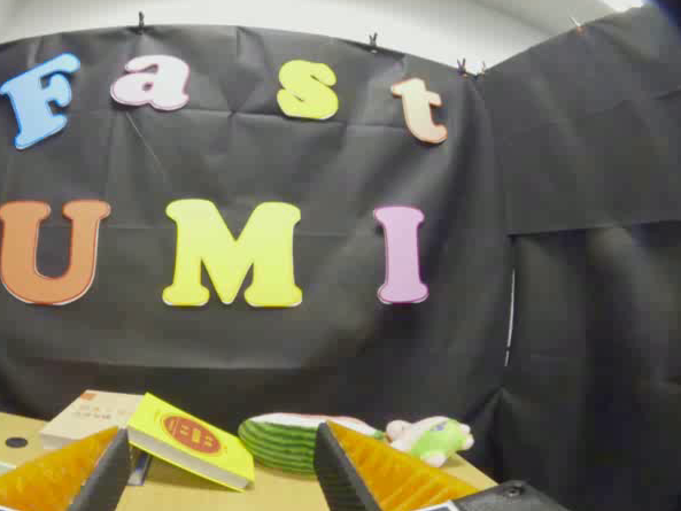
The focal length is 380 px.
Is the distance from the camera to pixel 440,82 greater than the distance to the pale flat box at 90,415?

Yes.

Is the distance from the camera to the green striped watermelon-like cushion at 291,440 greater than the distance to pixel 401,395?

No.

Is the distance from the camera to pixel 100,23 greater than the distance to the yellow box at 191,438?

Yes.

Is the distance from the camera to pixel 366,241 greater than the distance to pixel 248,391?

Yes.

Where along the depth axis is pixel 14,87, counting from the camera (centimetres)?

Looking through the camera, pixel 14,87 is about 73.2 cm away.

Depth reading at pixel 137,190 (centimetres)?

The z-distance from the camera to pixel 137,190 is 84.4 cm.

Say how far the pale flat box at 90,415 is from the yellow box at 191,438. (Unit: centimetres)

The pale flat box at 90,415 and the yellow box at 191,438 sit about 21.1 cm from each other.

